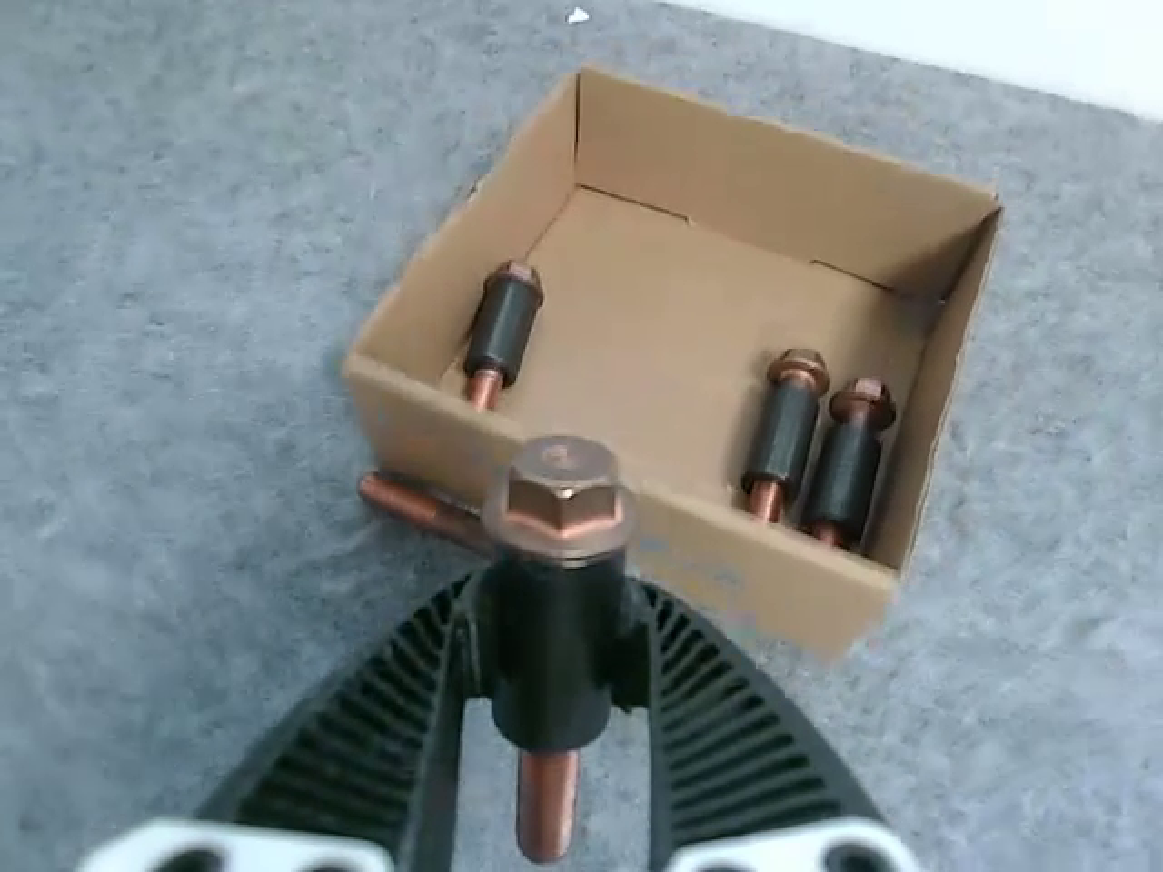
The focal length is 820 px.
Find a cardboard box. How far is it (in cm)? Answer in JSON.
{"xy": [700, 240], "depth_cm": 32.1}
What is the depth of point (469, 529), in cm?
24.1
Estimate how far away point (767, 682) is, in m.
0.10
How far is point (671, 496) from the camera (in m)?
0.20
